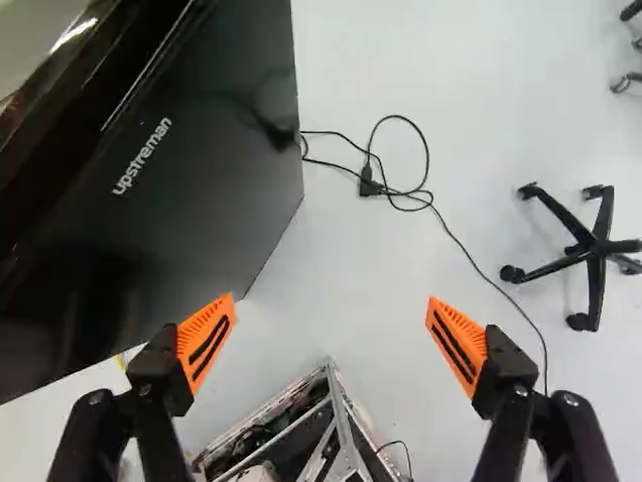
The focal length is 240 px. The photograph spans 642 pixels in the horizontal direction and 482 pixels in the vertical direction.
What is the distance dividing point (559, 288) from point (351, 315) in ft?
3.056

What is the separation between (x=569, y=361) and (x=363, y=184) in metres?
1.175

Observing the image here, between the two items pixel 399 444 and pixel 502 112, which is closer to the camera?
pixel 399 444

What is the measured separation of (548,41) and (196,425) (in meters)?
2.308

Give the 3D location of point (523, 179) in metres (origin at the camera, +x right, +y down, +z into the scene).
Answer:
(0.903, -0.272, 1.040)

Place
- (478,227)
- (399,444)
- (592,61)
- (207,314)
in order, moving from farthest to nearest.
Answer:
1. (592,61)
2. (478,227)
3. (399,444)
4. (207,314)

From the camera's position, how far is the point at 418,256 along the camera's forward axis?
972 mm

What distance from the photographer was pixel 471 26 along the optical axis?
3.687 feet

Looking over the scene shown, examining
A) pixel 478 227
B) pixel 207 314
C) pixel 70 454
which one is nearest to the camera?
pixel 70 454

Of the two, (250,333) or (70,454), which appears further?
(250,333)

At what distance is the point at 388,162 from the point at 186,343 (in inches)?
40.51

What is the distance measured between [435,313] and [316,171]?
0.897m

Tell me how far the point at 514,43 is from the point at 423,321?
1390 mm

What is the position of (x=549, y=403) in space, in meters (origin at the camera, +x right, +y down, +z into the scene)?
(0.100, 0.071, 0.096)

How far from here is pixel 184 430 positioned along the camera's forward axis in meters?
0.831

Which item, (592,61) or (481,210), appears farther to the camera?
(592,61)

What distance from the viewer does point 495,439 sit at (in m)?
0.081

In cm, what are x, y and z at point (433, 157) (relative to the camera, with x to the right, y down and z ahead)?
(48.5, -35.7, 102.9)

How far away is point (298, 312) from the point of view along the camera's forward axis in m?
0.911

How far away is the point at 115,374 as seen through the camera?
0.822 m

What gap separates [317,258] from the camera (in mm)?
944

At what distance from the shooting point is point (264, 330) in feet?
2.928

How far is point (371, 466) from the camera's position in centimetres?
54.4
